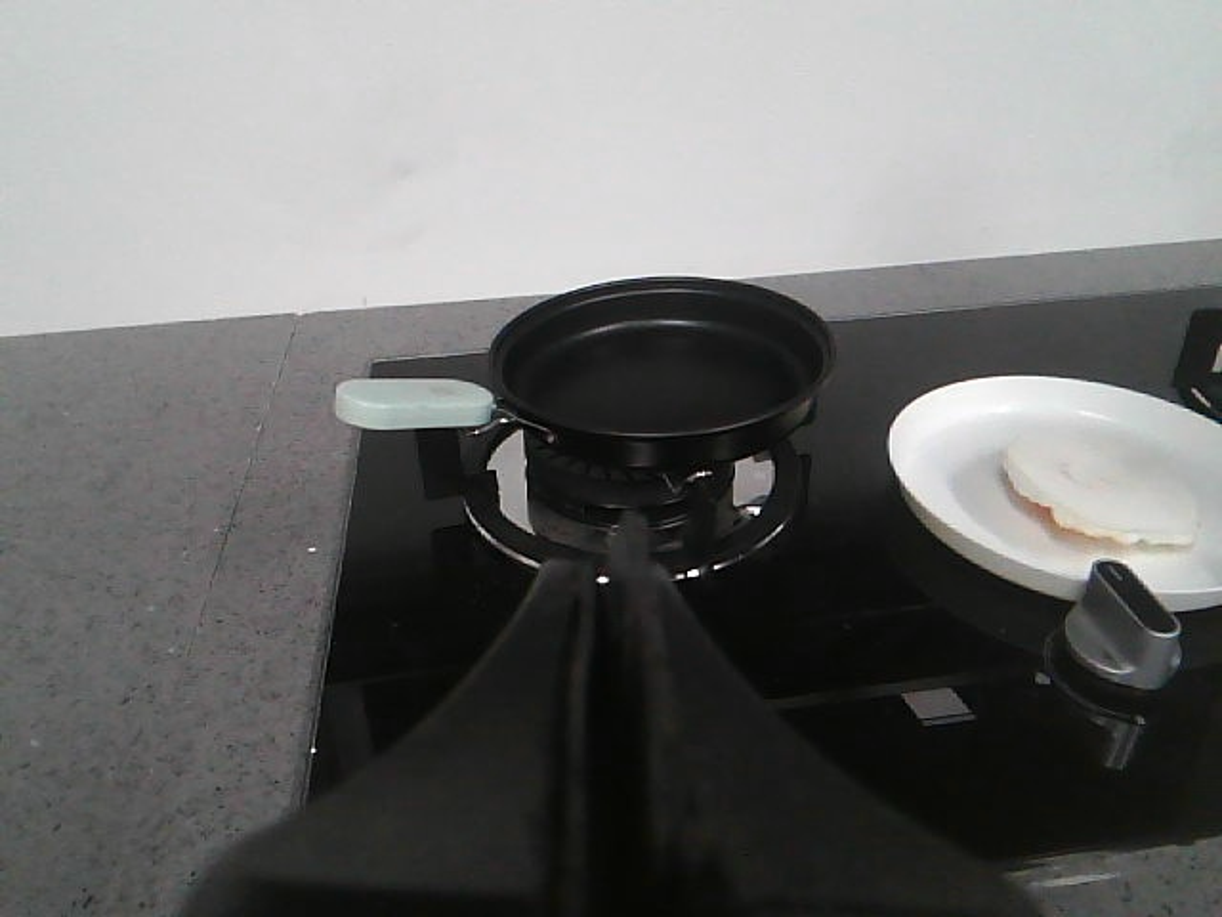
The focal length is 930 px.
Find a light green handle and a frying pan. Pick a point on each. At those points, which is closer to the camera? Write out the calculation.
Light green handle: pixel (367, 402), depth ≈ 35.5 cm
Frying pan: pixel (655, 371), depth ≈ 49.1 cm
Compare the depths: 35.5 < 49.1
Closer: light green handle
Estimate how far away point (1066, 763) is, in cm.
34.2
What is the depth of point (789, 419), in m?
0.405
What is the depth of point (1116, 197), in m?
0.771
